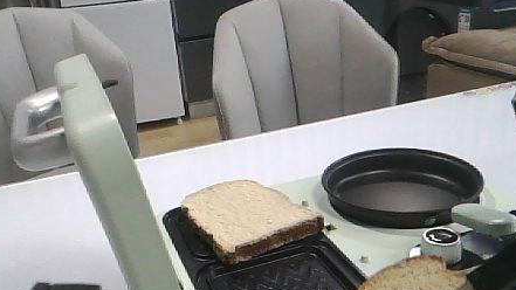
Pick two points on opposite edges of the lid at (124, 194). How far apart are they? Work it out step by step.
True span: about 3.0 cm
Opposite edges: (95, 206), (143, 187)
Apparent span = sqrt((143 - 95)^2 + (206 - 187)^2) = 52 px
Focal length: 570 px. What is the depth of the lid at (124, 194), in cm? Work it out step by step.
Depth = focal length * true span / apparent span = 570 * 3.0 / 52 = 32.9 cm
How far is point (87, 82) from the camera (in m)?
0.412
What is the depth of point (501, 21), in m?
2.196
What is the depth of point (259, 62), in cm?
144.0
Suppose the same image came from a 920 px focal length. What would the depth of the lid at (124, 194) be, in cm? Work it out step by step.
Depth = focal length * true span / apparent span = 920 * 3.0 / 52 = 53.1 cm
